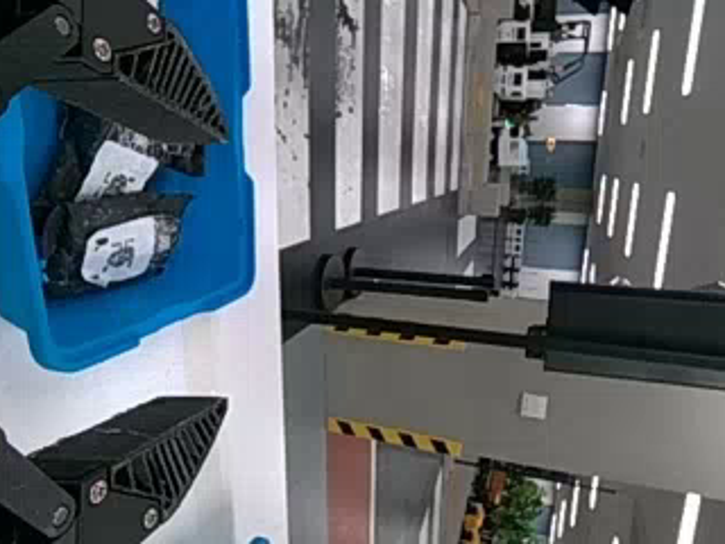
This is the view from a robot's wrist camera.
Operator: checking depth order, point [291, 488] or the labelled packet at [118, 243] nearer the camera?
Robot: The labelled packet at [118, 243]
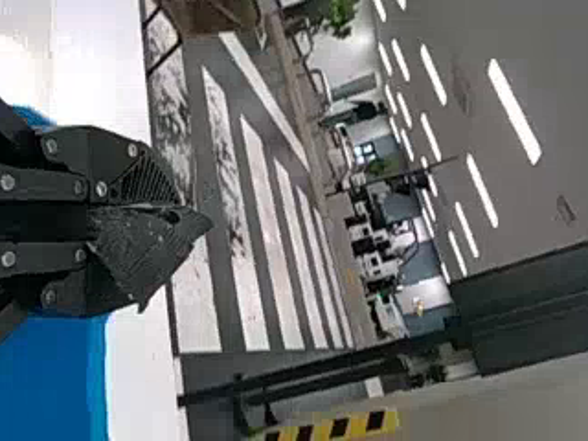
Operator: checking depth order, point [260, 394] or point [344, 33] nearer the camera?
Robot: Point [260, 394]
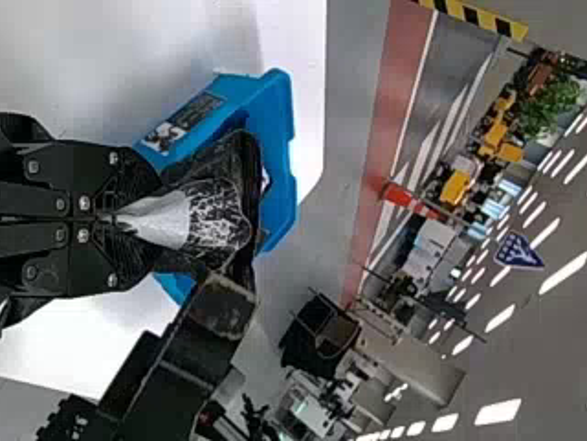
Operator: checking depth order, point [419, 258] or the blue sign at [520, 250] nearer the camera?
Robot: The blue sign at [520, 250]
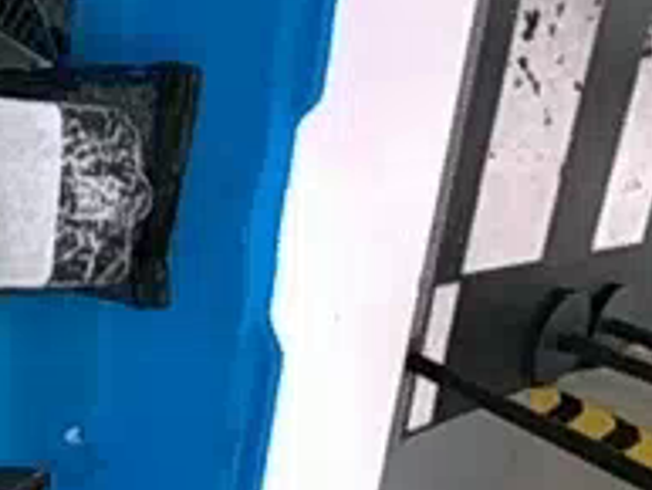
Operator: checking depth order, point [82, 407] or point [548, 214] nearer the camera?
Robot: Point [82, 407]
